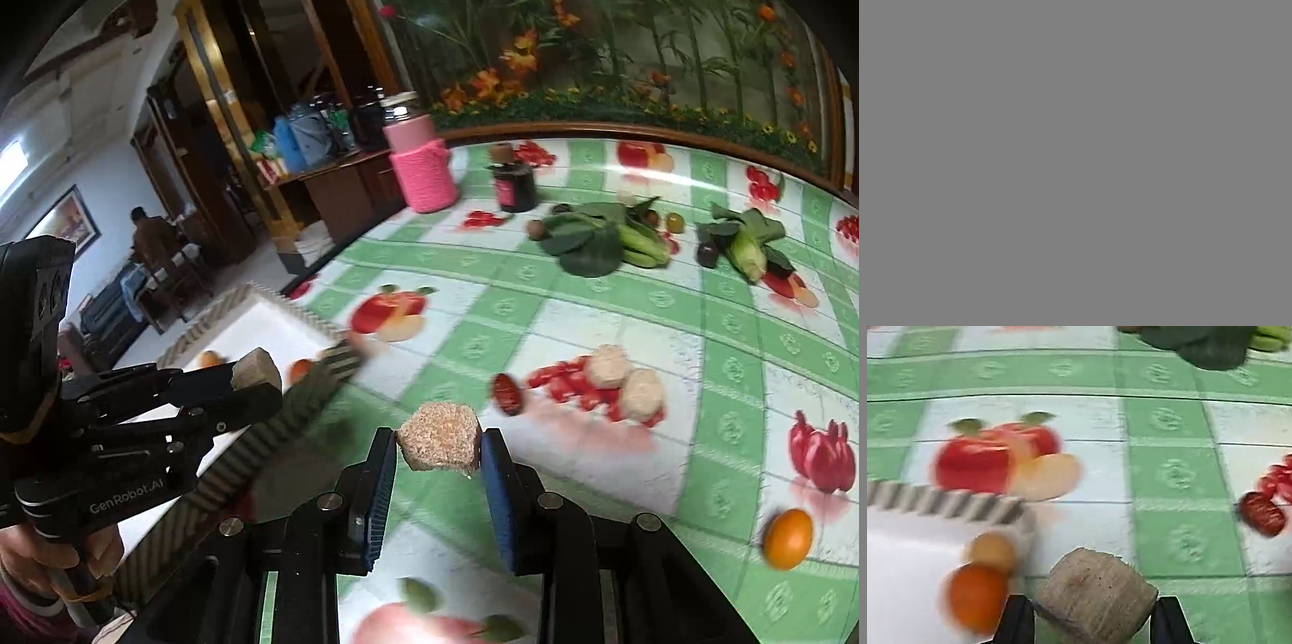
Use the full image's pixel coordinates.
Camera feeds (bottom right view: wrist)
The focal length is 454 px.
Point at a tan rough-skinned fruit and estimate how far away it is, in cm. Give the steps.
Pixel: (1098, 612)
Endpoints: (1051, 568), (1135, 636)
Span in pixels = sqrt((1135 - 1051)^2 + (636 - 568)^2) = 108 px
True span ≈ 2.8 cm
Distance = focal length * true span / span in pixels = 454 * 2.8 / 108 = 11.8 cm
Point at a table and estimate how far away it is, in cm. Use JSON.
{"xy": [1170, 421], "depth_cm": 29.4}
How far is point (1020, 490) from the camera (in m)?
0.253
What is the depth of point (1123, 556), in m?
0.228
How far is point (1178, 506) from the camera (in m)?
0.249
